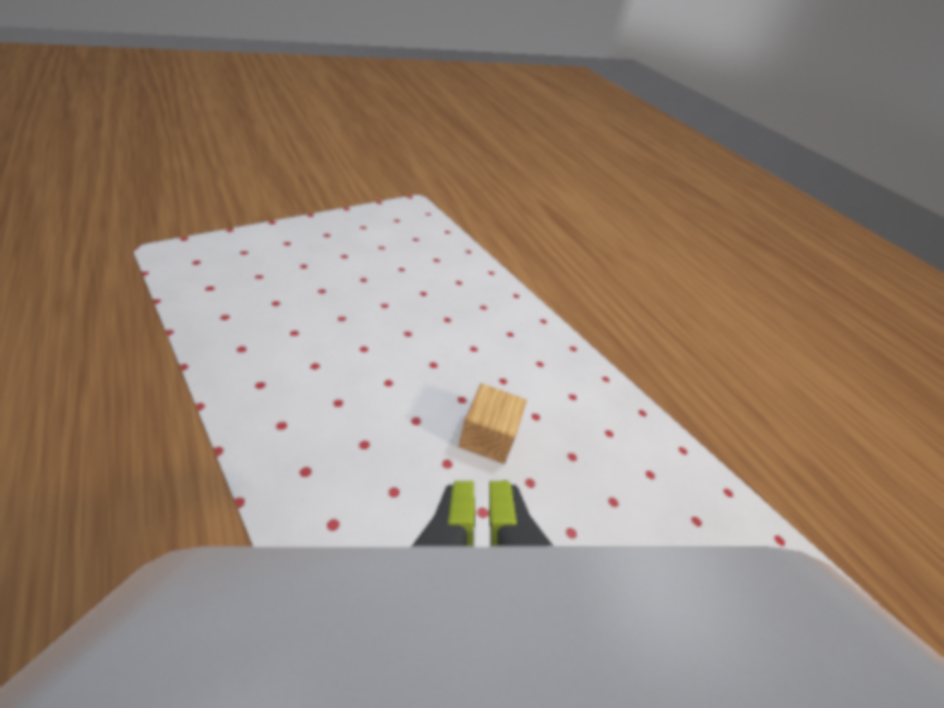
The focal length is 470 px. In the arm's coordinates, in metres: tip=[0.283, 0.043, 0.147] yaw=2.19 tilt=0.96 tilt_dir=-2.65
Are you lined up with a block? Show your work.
Block: at (493, 423)
Where the gripper would land if it went straight down: (447, 596)
Error right in the picture ≈ 0.018 m
Error up in the picture ≈ 0.078 m
Picture right, in the arm's axes = (cos(yaw), sin(yaw)) = (cos(2.19), sin(2.19)) = (-0.580, 0.814)
Picture up, in the arm's axes = (-sin(yaw), cos(yaw)) = (-0.814, -0.580)
Move = error right × picture right + error up × picture up = 0.018 × (-0.580, 0.814) + 0.078 × (-0.814, -0.580) = (-0.074, -0.031) m
New position = tip + move = (0.283, 0.043) + (-0.074, -0.031) = (0.209, 0.012) m
Distance to move = √((-0.074)² + (-0.031)²) = 0.080 m
Lined up (within 0.02 m)? 0.080 ≥ 0.02, so no
